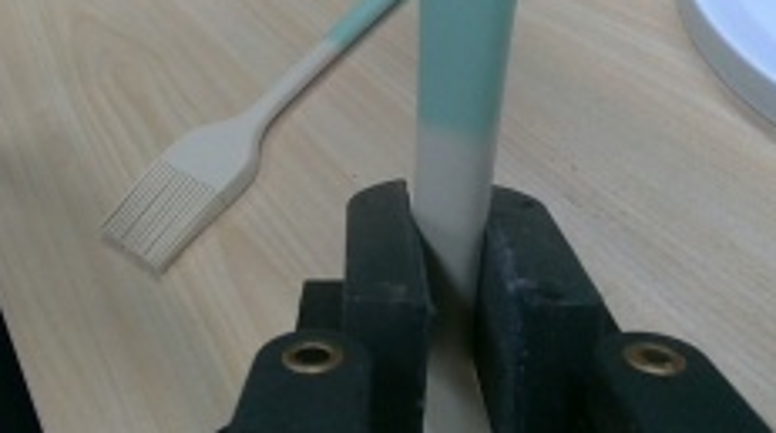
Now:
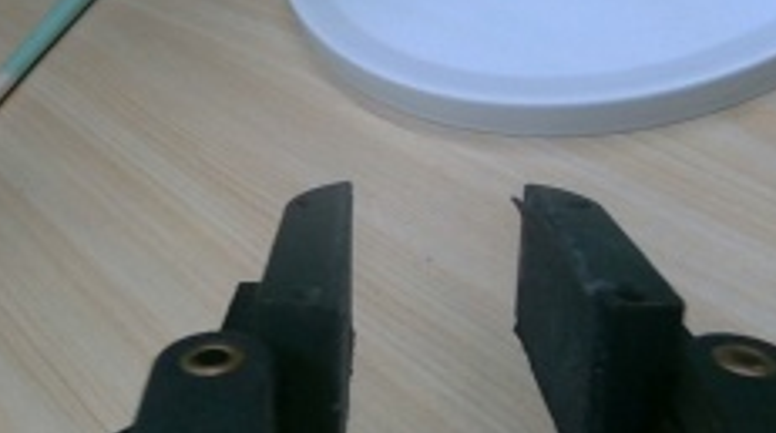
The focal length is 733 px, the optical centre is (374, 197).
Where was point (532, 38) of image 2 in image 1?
out of view
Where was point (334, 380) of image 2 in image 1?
on the gripper
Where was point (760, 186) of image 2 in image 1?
out of view
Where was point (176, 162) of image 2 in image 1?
[550, 181]
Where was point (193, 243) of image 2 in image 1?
hidden
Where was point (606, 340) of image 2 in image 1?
on the gripper
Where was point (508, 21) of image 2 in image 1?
out of view
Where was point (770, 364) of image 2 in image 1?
on the gripper
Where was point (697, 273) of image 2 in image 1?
out of view
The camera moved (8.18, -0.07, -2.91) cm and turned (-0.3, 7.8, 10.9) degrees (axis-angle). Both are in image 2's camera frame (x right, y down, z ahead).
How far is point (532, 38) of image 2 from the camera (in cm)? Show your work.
In image 1: out of view, so can't triangulate
Estimated depth ≈ 21.0 cm
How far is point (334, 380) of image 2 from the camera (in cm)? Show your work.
In image 1: it moves with the camera, so can't triangulate
Estimated depth ≈ 7.5 cm
